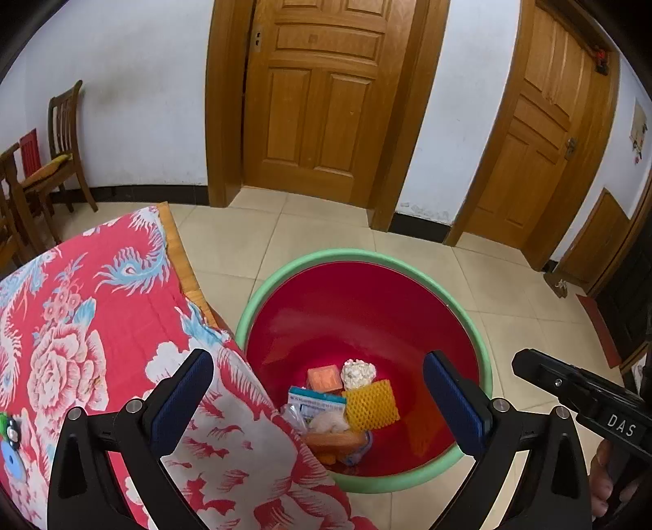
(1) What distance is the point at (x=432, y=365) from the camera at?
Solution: approximately 100 mm
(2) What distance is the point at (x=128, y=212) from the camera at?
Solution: approximately 1166 mm
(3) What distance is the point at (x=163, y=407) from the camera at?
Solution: approximately 64 mm
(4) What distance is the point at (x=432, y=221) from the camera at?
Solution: approximately 1247 mm
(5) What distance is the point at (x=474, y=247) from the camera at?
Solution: approximately 1384 mm
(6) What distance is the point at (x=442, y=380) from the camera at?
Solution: approximately 88 mm
